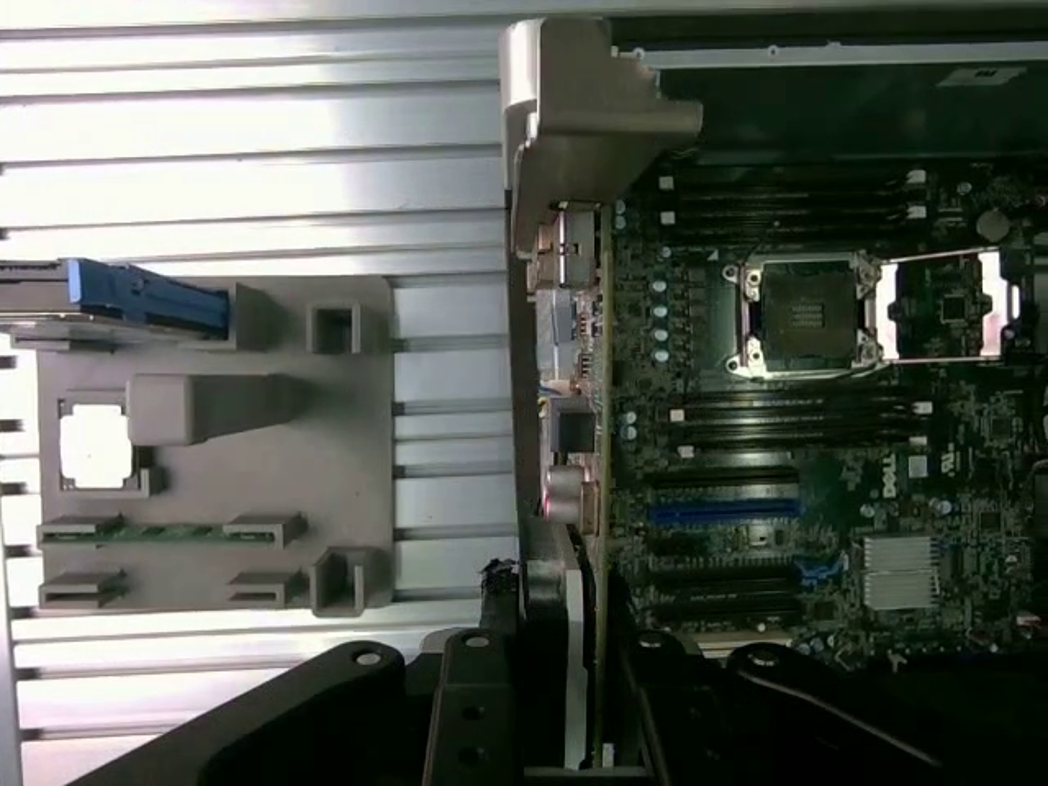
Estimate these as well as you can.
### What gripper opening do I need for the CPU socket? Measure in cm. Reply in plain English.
From the image, the width of the CPU socket is estimated at 8.0 cm.

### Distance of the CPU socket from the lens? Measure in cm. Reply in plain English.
The range from the camera to the CPU socket is 38.5 cm.

